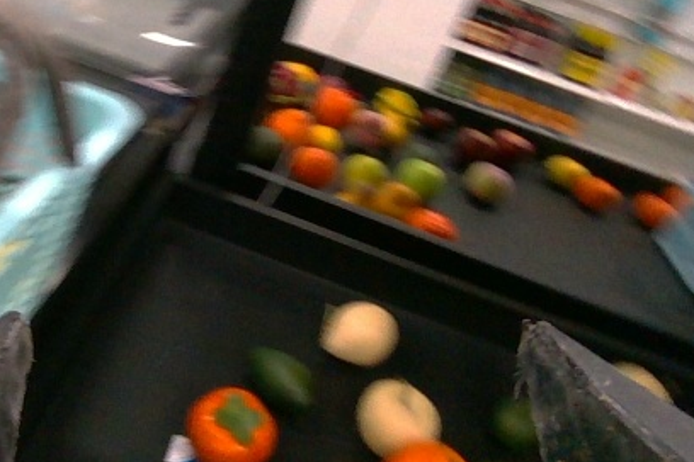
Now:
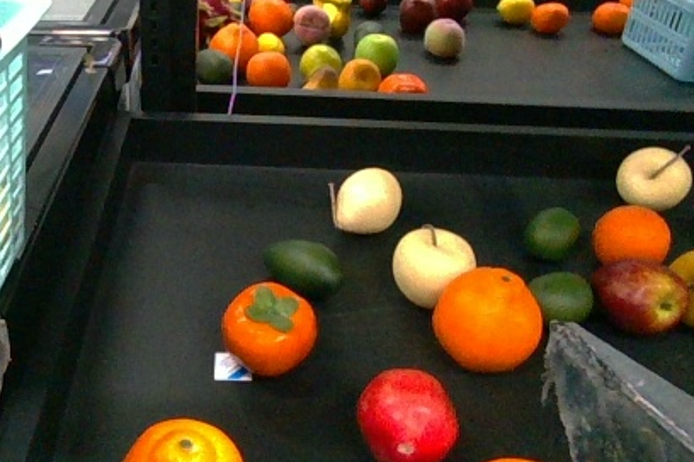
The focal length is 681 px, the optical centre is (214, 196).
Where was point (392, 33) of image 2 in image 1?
[441, 161]
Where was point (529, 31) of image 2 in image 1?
[572, 200]
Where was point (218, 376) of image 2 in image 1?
[170, 458]
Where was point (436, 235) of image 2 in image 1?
[407, 392]
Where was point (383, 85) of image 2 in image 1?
[413, 218]
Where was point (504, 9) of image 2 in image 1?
[554, 170]
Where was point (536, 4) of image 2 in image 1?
[586, 173]
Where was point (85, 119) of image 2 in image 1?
[133, 181]
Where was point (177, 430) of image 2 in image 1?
out of view
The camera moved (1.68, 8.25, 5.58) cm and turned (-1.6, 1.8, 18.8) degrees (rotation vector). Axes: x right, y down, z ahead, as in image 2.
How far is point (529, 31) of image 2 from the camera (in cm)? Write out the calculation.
Match in image 1: (572, 200)
Lens distortion: small
Without the rotation = (572, 200) rotated by (1.6, -1.8, -18.8) degrees = (526, 71)
Disparity in y = 71 - 31 = 40 px
Pixels from centre = 71 - 196 = -125 px
Depth = (focal length * move down - pixels from centre * move ahead) / disparity = (681 * 8.25 - (-125) * 5.58) / 40 = (5618.25 - (-697.5)) / 40 = 6315.75 / 40 = 157.9 cm
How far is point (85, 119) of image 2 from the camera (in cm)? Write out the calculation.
Match in image 1: (133, 181)
Lens distortion: small
Without the rotation = (133, 181) rotated by (1.6, -1.8, -18.8) degrees = (108, 193)
Disparity in y = 193 - 119 = 74 px
Pixels from centre = 193 - 196 = -3 px
Depth = (focal length * move down - pixels from centre * move ahead) / disparity = (681 * 8.25 - (-3) * 5.58) / 74 = (5618.25 - (-16.74)) / 74 = 5634.99 / 74 = 76.1 cm
